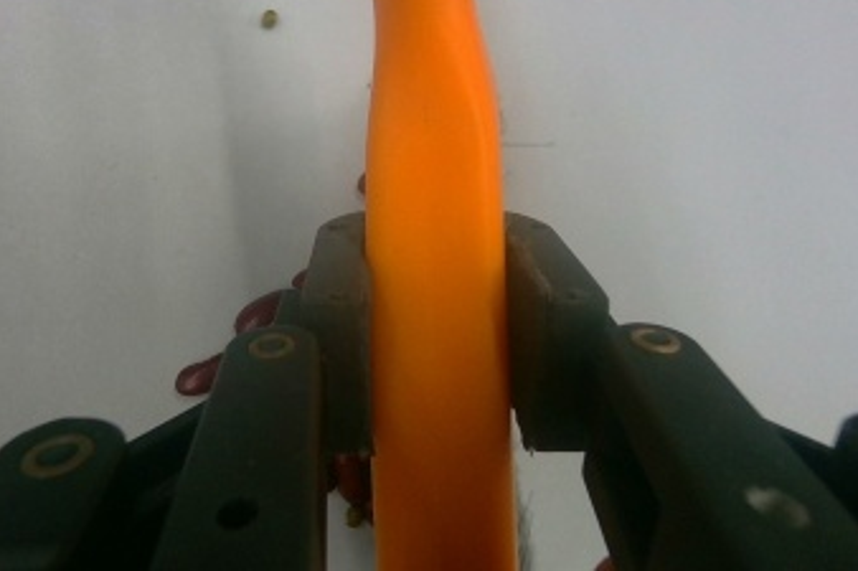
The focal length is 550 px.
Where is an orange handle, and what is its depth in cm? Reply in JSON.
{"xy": [432, 196], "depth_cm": 8.2}
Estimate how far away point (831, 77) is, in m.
0.214
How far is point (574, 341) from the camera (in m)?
0.077
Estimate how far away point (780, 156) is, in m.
0.198
